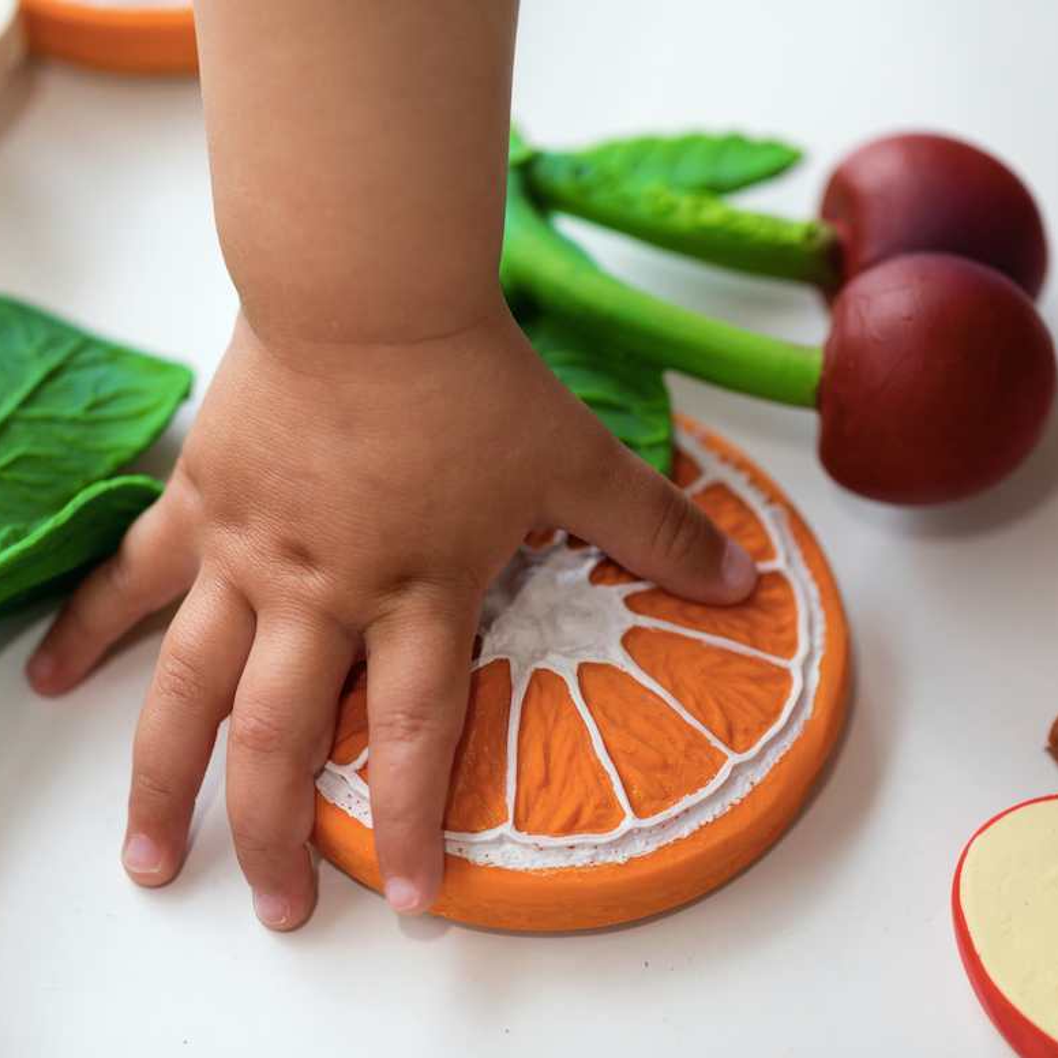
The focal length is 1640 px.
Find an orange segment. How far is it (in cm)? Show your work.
Pixel: (627, 726)
Endpoints: (370, 884), (824, 563)
Span in the image = sqrt((824 - 370)**2 + (884 - 563)**2) = 556 px
True span ~ 7.5 cm
Depth = focal length * true span / span in the image = 1640 * 7.5 / 556 = 22.1 cm
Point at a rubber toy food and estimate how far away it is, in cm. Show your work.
Pixel: (893, 312)
Endpoints: (511, 192), (1057, 379)
Span in the image = sqrt((1057 - 511)**2 + (379 - 192)**2) = 577 px
True span ~ 9.1 cm
Depth = focal length * true span / span in the image = 1640 * 9.1 / 577 = 25.9 cm
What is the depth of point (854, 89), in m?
0.341
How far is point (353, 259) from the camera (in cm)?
20.4
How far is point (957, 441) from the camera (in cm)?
24.0
